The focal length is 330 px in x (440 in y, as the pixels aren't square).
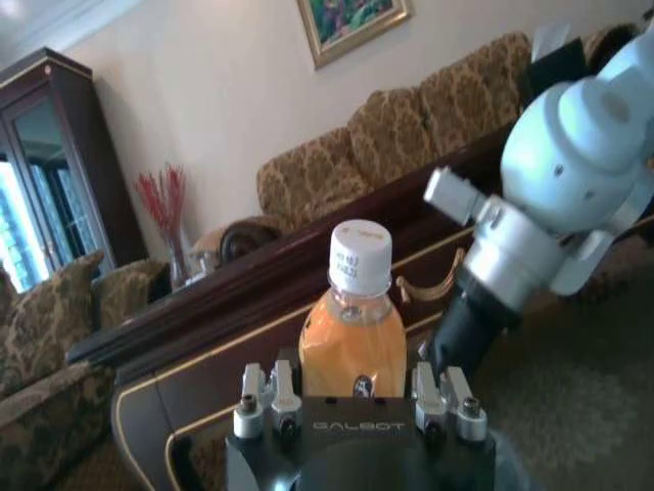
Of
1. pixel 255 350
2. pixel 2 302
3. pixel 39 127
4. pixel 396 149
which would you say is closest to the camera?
pixel 255 350

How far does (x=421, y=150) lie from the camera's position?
7.241 feet

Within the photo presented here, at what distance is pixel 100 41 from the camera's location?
105.87 inches

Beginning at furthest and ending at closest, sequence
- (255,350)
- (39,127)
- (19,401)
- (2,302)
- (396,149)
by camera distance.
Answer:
1. (39,127)
2. (396,149)
3. (2,302)
4. (19,401)
5. (255,350)

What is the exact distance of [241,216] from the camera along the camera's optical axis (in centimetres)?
268.7

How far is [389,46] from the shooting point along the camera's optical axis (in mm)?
2442

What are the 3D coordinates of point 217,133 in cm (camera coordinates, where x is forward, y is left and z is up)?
(265.0, 92.2, 69.2)

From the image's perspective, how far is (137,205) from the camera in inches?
108.60

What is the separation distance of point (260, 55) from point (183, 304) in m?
2.282

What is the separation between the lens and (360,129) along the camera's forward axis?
229.2 centimetres

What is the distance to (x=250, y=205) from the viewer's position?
267.5 centimetres

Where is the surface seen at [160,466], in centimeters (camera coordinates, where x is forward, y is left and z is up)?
(66.7, 34.7, -32.9)

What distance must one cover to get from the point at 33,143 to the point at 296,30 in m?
2.095

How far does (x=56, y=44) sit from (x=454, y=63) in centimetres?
313.6

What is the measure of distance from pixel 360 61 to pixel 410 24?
0.404 m

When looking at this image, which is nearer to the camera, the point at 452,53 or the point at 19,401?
the point at 19,401

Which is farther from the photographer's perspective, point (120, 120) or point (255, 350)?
point (120, 120)

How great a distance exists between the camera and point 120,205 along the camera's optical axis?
260.8cm

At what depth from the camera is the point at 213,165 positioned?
267.9cm

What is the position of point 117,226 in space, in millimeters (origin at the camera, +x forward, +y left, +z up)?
(2519, 1643, 129)

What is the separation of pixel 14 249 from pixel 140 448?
3.034m

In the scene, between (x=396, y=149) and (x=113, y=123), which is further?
(x=113, y=123)

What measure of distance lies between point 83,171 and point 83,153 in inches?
4.08
